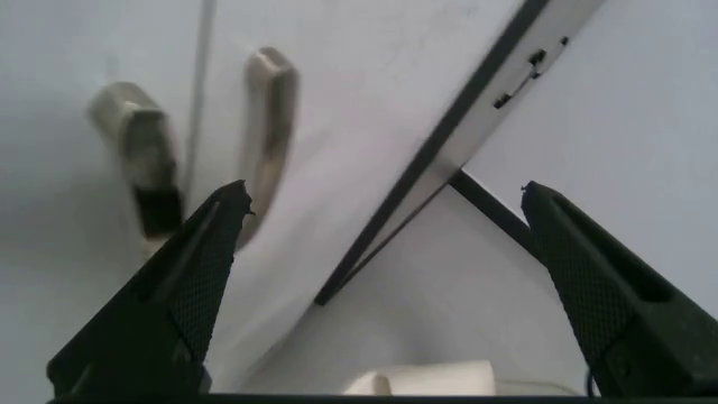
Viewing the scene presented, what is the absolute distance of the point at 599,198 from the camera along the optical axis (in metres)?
0.968
